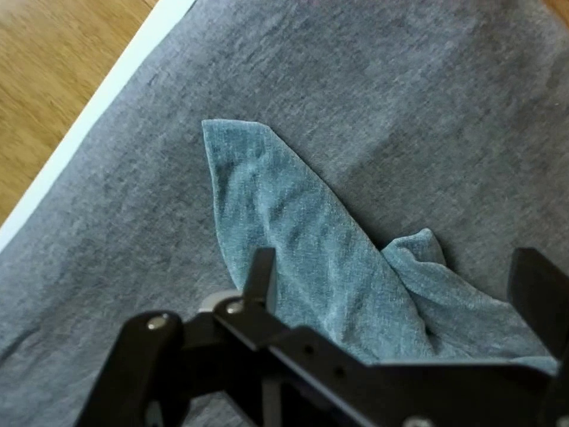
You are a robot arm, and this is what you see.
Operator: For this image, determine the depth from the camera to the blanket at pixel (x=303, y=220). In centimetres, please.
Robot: 58.6
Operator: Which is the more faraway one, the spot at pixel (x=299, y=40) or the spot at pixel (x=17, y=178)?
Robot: spot at pixel (x=17, y=178)
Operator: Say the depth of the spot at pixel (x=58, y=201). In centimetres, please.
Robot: 68.5
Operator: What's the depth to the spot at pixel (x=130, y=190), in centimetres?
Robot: 64.6
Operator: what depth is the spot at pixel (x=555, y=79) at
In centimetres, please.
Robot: 54.2
